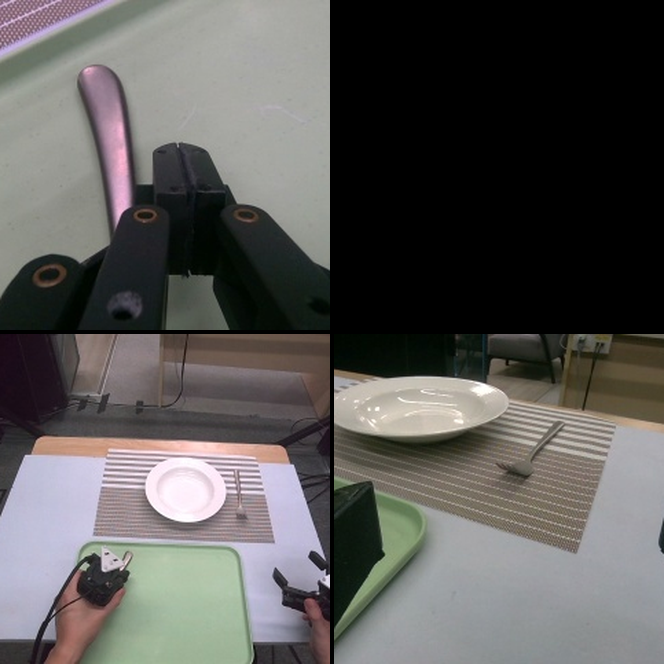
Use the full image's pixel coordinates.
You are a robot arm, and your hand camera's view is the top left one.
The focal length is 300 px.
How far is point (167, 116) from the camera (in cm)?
13.1
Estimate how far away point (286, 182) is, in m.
0.122
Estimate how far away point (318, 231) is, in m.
0.116
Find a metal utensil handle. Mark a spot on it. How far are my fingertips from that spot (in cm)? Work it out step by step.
Where the fingertips would meet: at (173, 170), depth ≈ 11.2 cm
Metal utensil handle: at (109, 131), depth ≈ 12.4 cm
Forward = object depth - fingertip depth = 12.4 - 11.2 = 1.2 cm
Right of the fingertips ≈ -2.6 cm
Down from the fingertips ≈ -1.6 cm
Straight-line distance = sqrt(forward^2 + right^2 + down^2) = sqrt(1.2^2 + (-2.6)^2 + (-1.6)^2) = 3.3 cm
